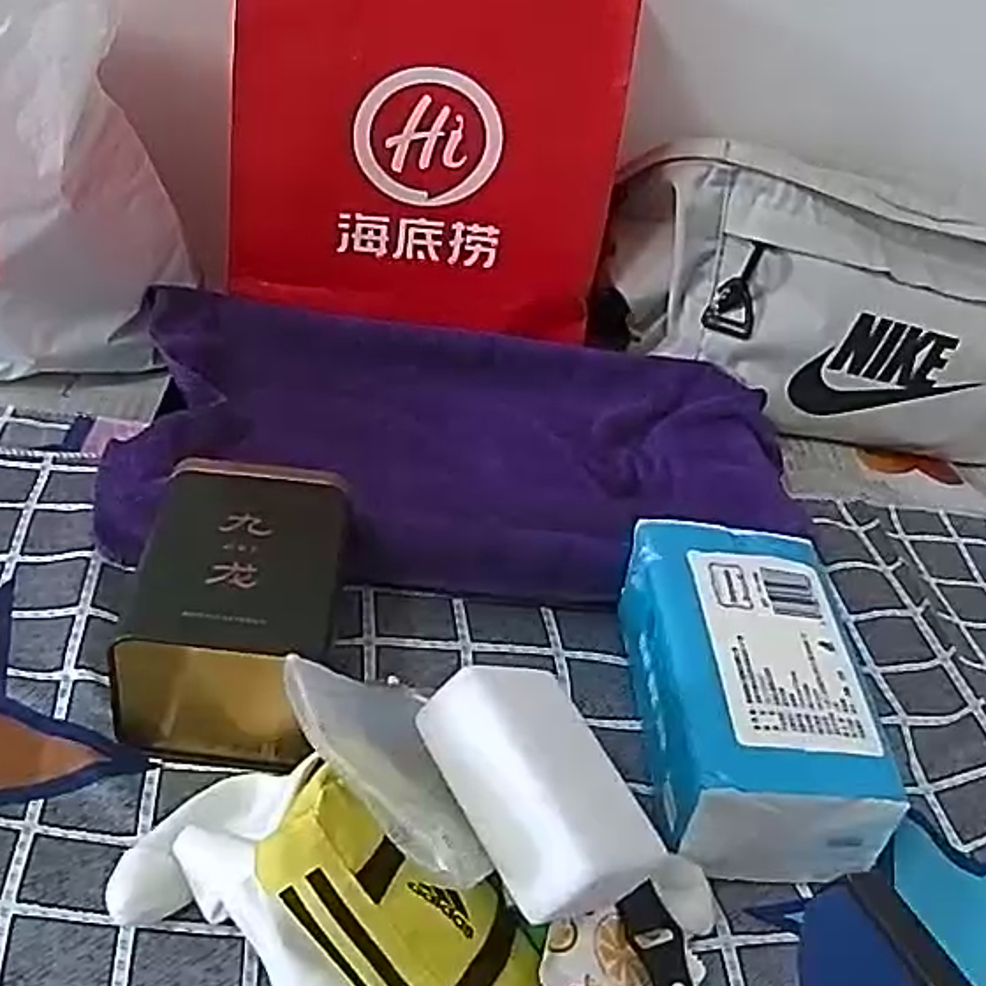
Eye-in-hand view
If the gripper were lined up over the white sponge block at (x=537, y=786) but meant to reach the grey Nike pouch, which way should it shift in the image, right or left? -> right
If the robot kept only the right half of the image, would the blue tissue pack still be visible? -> yes
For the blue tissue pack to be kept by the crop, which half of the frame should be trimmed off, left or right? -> left
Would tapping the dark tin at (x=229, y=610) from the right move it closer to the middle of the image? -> no
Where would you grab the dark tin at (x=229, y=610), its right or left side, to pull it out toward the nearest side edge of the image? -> left
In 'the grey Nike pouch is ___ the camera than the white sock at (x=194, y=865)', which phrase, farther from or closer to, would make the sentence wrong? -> closer to
